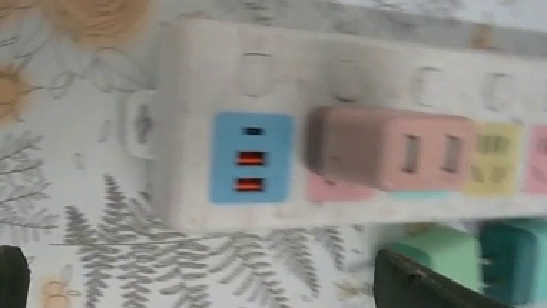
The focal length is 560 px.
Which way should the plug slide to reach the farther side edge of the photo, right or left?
left
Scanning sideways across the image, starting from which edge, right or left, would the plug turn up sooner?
right
